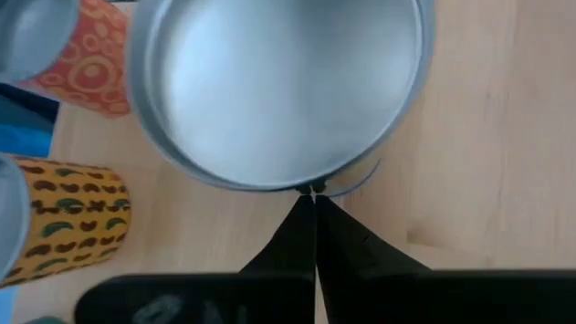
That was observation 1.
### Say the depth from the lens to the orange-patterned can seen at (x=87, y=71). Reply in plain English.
Depth: 5.8 in.

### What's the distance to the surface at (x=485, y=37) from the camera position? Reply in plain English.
It's roughly 7.2 in from the lens.

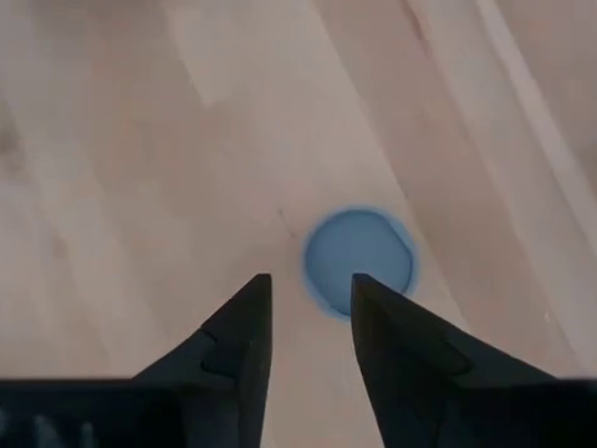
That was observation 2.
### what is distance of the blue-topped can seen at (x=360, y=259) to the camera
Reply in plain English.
Looks like 9.1 in.

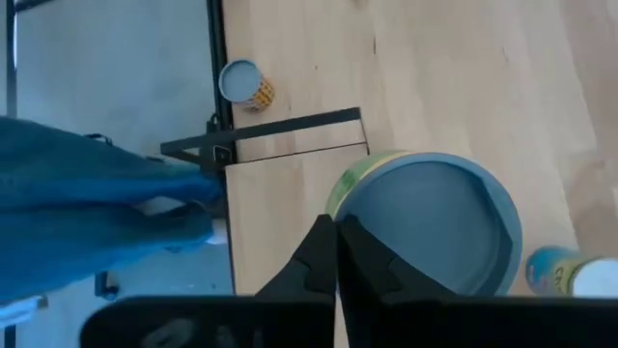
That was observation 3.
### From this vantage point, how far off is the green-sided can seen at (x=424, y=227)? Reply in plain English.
The green-sided can seen at (x=424, y=227) sits about 4.7 in away.

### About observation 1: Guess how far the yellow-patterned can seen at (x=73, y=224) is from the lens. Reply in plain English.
Roughly 5.6 in from the viewpoint.

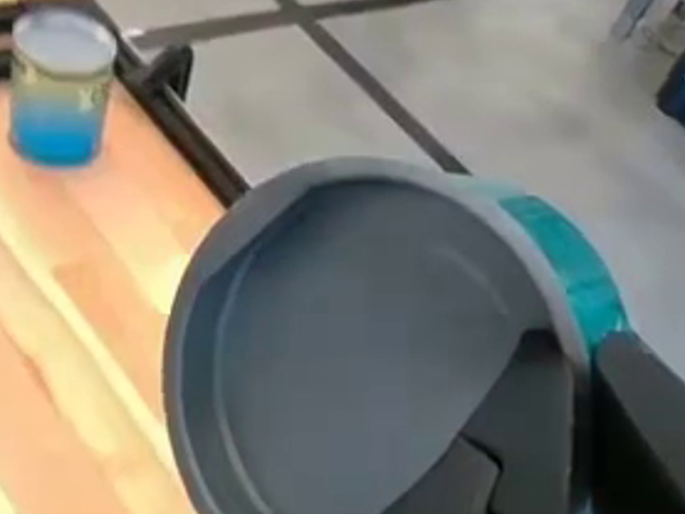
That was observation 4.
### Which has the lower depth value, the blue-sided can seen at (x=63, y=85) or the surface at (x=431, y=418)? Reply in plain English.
The surface at (x=431, y=418) sits closer.

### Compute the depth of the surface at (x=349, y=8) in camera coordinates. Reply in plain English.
Estimated at 99.2 in.

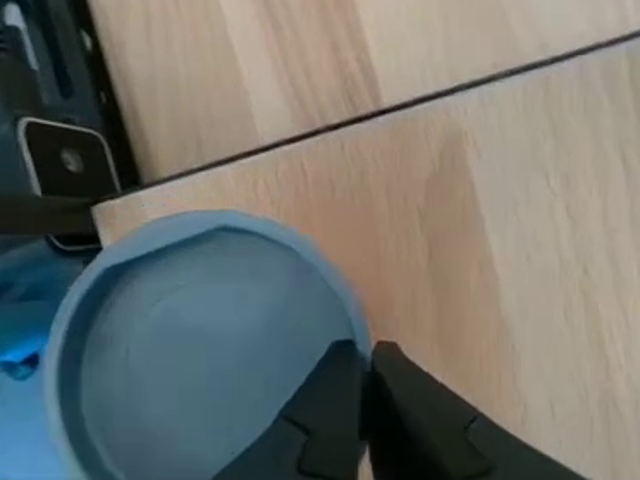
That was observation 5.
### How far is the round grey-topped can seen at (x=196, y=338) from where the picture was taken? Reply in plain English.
That's 4.5 in.

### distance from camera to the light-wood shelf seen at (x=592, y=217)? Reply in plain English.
Around 5.9 in.

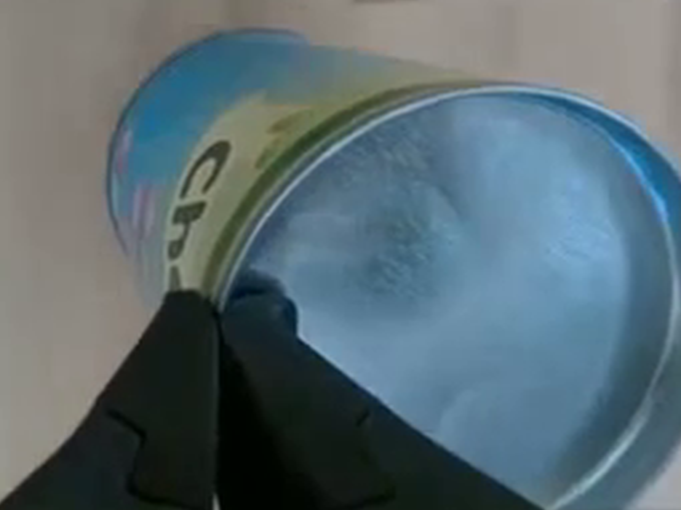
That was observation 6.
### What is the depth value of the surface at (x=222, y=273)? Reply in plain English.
Roughly 4.2 in.

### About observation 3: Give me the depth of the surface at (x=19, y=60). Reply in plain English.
Roughly 69.4 in from the viewpoint.

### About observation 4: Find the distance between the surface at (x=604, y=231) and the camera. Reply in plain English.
That's 87.1 in.

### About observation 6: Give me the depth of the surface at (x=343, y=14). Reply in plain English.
I'd say 10.4 in.

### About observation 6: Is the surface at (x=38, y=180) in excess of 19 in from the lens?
nope

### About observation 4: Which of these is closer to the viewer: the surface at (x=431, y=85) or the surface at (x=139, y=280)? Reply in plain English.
Looks like the surface at (x=139, y=280).

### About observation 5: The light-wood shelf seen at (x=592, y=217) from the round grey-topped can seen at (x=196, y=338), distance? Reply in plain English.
That's roughly 4.3 in.

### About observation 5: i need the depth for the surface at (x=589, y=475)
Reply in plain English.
6.1 in from the camera.

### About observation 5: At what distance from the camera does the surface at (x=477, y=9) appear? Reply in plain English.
The depth is 7.6 in.

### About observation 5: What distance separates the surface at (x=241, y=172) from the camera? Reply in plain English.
I'd estimate 6.5 in.

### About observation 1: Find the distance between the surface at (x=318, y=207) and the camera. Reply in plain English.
Close to 3.7 in.

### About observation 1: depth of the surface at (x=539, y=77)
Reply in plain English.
It's 6.8 in away.

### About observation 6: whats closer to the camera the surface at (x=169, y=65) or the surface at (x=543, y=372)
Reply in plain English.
Closer: the surface at (x=543, y=372)

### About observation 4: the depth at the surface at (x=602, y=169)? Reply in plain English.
About 94.9 in from the camera.

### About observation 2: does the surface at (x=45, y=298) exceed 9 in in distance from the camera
yep

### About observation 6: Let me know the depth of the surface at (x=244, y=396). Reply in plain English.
I'd say 3.2 in.

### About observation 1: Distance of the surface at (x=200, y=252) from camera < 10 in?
yep

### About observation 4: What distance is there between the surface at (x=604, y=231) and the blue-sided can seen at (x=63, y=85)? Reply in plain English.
Around 73.3 in, point to point.

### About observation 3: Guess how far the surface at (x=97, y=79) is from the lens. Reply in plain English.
The surface at (x=97, y=79) sits about 63.5 in away.

